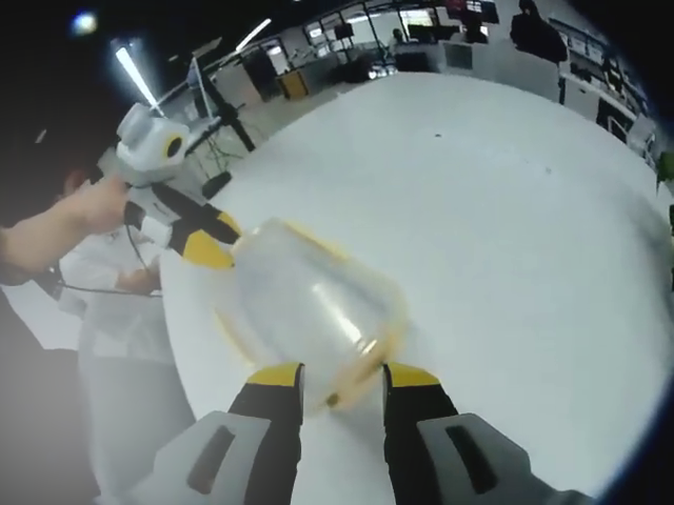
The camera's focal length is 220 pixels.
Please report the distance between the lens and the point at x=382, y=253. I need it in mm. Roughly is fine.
Approx. 244 mm.
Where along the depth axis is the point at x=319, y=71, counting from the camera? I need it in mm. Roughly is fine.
Approx. 3306 mm.
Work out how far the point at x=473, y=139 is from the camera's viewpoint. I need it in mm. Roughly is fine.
Approx. 308 mm.
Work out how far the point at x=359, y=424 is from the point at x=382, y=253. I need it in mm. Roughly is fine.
Approx. 178 mm.
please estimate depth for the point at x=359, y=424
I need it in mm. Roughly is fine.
Approx. 155 mm.
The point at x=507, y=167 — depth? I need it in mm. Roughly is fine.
Approx. 249 mm.
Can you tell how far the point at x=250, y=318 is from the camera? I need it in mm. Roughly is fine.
Approx. 247 mm.
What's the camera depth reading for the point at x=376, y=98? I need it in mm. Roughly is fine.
Approx. 550 mm.
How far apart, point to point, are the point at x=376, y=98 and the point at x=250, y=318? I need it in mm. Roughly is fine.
Approx. 679 mm.
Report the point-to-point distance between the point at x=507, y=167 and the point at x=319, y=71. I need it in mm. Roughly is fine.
Approx. 4819 mm.
